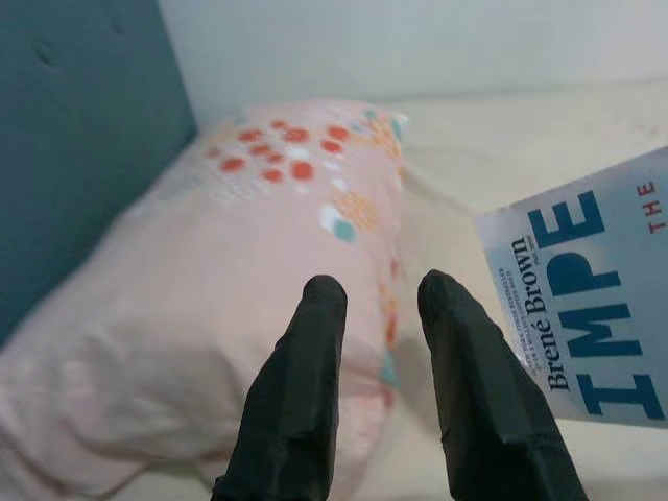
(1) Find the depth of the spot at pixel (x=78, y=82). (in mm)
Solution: about 567 mm
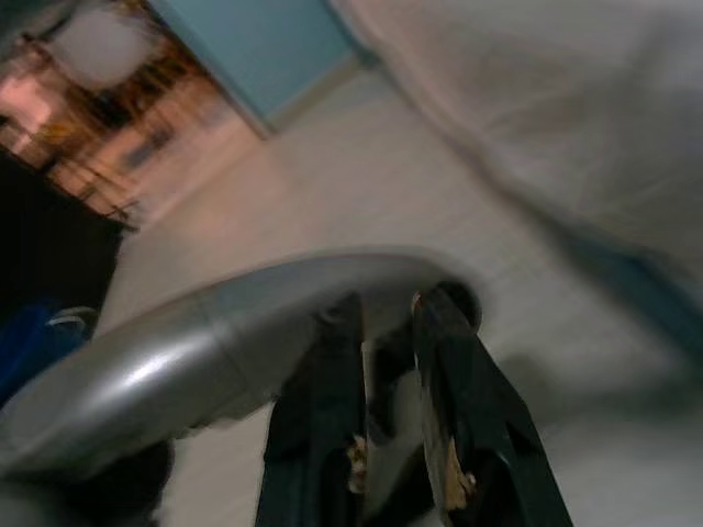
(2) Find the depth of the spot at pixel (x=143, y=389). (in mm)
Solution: about 291 mm
